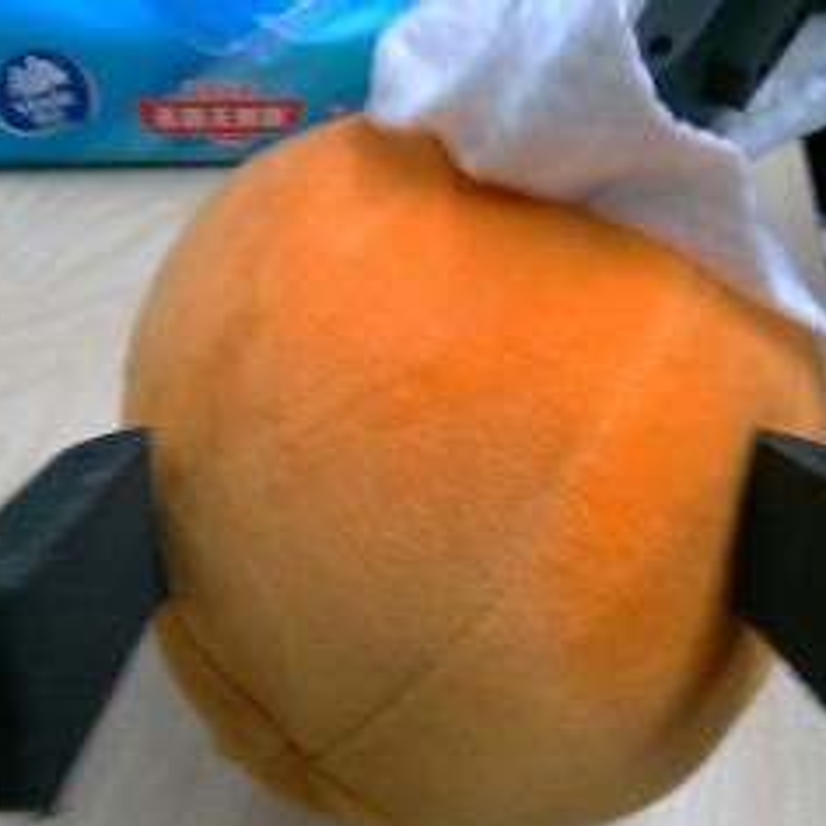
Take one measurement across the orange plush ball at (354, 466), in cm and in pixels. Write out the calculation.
True size: about 9.1 cm
Opposite edges: (132, 364), (768, 656)
Apparent size = sqrt((768 - 132)^2 + (656 - 364)^2) = 700 px
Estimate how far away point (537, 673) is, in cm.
7.6
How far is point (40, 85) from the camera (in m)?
0.26
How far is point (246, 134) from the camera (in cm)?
28.7
